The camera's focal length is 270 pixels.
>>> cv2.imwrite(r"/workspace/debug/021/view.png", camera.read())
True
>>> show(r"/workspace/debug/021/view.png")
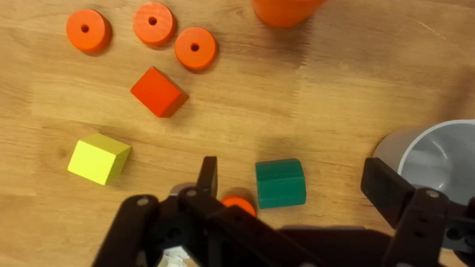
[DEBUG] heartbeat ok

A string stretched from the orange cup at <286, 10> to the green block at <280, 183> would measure 128 millimeters.
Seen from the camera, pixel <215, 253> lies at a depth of 97 millimeters.
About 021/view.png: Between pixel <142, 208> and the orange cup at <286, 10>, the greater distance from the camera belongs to the orange cup at <286, 10>.
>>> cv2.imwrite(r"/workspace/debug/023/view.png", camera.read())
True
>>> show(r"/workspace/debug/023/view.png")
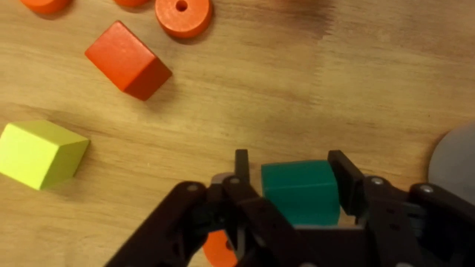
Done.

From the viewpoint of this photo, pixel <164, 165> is 181 millimeters away.
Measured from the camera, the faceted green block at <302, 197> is 141 millimeters away.
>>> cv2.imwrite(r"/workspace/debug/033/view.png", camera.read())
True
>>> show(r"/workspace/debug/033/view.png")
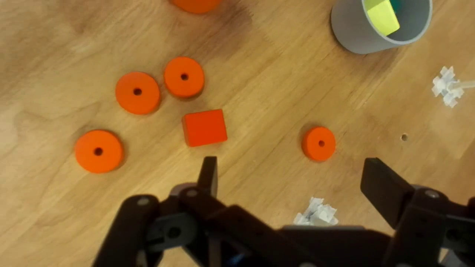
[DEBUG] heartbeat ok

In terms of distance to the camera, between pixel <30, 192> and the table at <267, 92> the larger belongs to the table at <267, 92>.
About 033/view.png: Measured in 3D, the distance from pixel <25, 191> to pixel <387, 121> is 370 millimeters.
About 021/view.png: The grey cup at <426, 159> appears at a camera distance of 247 millimeters.
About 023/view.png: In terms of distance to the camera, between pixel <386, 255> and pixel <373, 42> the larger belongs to pixel <373, 42>.
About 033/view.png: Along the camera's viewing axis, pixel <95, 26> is 235 millimeters out.
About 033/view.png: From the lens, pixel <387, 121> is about 326 millimeters away.
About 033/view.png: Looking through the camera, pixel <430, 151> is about 345 millimeters away.
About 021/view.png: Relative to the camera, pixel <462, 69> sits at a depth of 247 millimeters.
